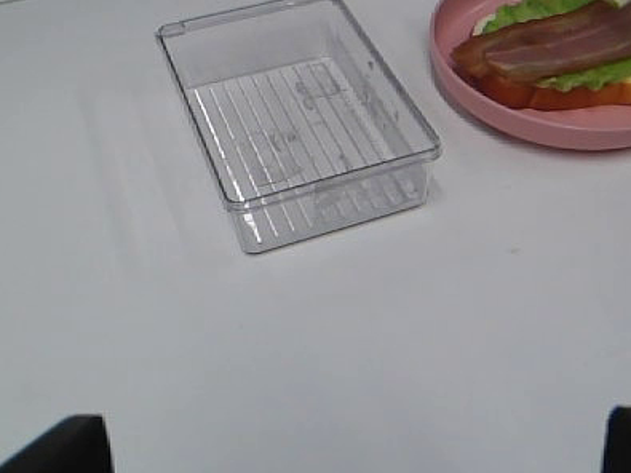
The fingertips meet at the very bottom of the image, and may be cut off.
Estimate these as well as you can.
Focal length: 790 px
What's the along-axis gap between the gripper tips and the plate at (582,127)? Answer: Roughly 0.403 metres ahead of the tips.
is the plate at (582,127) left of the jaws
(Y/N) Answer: N
